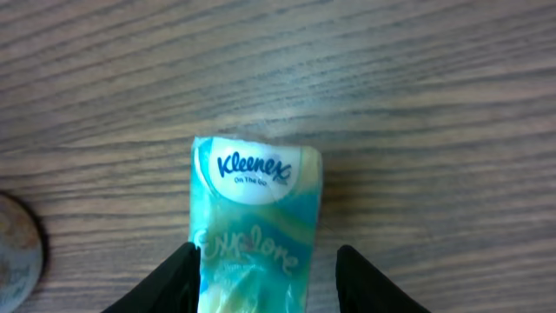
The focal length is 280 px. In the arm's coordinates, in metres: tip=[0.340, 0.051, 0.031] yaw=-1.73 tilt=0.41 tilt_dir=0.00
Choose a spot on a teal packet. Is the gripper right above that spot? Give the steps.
Teal packet: at (255, 179)
Going straight down, the gripper lands at: (275, 257)
Error right in the image: about -0.007 m
Error up in the image: about 0.026 m
Image right, in the arm's axes = (cos(yaw), sin(yaw)) = (cos(-1.73), sin(-1.73)) = (-0.159, -0.987)
Image up, in the arm's axes = (-sin(yaw), cos(yaw)) = (0.987, -0.159)
Move = error right * image right + error up * image up = -0.007 * (-0.159, -0.987) + 0.026 * (0.987, -0.159) = (0.027, 0.003) m
New position = tip + move = (0.340, 0.051) + (0.027, 0.003) = (0.367, 0.054) m
Length of the move = sqrt(0.027^2 + 0.003^2) = 0.027 m
Lined up (within 0.02 m)? 0.027 >= 0.02, so no
